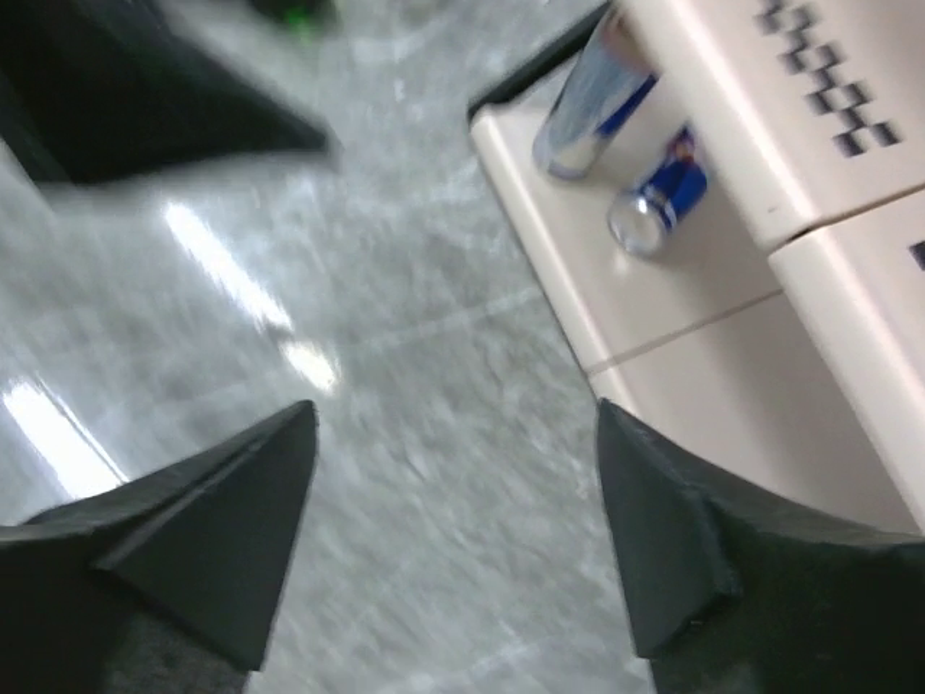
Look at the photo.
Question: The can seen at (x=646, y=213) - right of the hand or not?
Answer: Yes

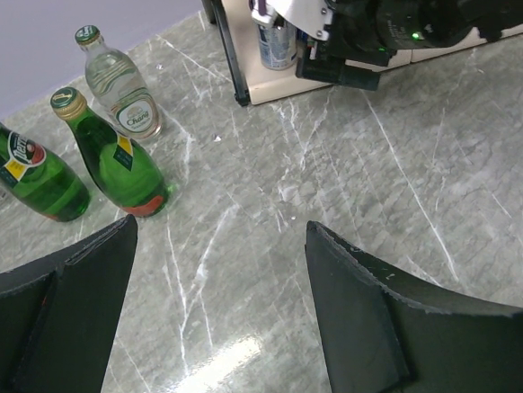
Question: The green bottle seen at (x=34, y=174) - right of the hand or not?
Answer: No

